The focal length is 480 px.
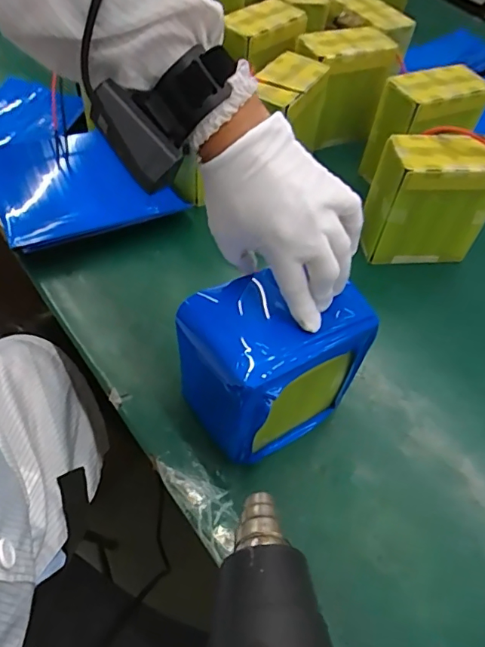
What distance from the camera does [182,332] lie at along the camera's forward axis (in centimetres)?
44.1

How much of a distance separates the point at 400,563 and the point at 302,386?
0.188 m

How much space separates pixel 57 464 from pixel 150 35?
417mm

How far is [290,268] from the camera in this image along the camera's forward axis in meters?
0.367

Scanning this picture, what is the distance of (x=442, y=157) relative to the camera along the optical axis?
591 millimetres

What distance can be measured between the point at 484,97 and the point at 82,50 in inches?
24.10

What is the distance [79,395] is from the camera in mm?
606

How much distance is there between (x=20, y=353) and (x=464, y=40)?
108.3 cm

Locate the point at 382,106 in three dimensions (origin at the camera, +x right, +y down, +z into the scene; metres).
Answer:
(0.195, -0.297, 0.708)

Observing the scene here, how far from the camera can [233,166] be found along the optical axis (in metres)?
0.343

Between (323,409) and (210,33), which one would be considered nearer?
(210,33)

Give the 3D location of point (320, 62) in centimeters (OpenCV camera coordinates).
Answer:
(10.9, -36.0, 71.7)

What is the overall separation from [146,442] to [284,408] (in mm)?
145

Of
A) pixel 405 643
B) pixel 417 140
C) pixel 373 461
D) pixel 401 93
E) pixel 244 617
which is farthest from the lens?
pixel 401 93

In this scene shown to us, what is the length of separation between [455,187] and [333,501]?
1.308 feet

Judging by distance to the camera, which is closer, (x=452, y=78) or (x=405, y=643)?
(x=405, y=643)

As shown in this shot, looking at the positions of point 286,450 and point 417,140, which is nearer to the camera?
point 286,450

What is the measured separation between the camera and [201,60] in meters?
0.332

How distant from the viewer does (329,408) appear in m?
0.494

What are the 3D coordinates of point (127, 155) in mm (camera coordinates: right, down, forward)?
(-80, -114, 349)

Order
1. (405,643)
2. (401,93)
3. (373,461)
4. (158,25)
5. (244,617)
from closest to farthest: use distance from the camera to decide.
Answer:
(244,617)
(158,25)
(405,643)
(373,461)
(401,93)

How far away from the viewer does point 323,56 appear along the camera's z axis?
744 millimetres

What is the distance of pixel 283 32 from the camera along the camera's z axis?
0.805 meters
